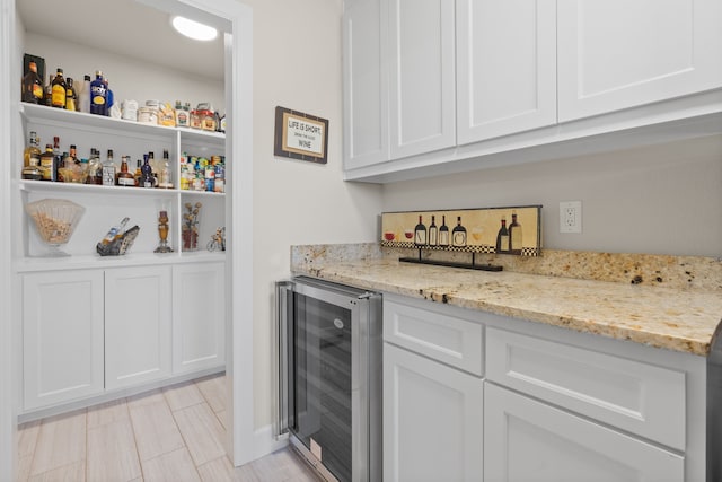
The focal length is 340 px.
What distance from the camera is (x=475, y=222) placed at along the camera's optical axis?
159 cm

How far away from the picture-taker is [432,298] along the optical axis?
1.03 meters

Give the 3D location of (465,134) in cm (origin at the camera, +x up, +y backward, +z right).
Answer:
(41, -133, 41)

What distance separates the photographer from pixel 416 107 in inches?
58.9

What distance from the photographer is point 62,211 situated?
2170 mm

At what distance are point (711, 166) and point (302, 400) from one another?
175 centimetres

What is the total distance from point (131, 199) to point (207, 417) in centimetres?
167

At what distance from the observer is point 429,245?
1.79 m

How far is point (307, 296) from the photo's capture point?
1515 millimetres

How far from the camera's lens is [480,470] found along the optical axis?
93 centimetres

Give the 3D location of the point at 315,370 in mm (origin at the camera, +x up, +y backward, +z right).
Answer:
(-578, -1516, -203)

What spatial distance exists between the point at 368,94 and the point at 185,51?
1.70 m

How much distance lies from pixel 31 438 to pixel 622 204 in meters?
2.99

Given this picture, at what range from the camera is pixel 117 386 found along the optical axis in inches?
87.0

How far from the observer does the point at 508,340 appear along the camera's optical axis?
0.87 m

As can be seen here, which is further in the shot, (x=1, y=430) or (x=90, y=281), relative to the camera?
(x=90, y=281)

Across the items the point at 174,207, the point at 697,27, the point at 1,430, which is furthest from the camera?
the point at 174,207

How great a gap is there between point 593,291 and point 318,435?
122cm

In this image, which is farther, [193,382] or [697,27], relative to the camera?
[193,382]

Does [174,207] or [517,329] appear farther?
[174,207]

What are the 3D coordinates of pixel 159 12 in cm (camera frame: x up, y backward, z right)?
(141, -211, -125)

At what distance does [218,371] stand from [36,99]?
2131mm

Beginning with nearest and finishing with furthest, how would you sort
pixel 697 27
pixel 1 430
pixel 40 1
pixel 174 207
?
1. pixel 697 27
2. pixel 1 430
3. pixel 40 1
4. pixel 174 207
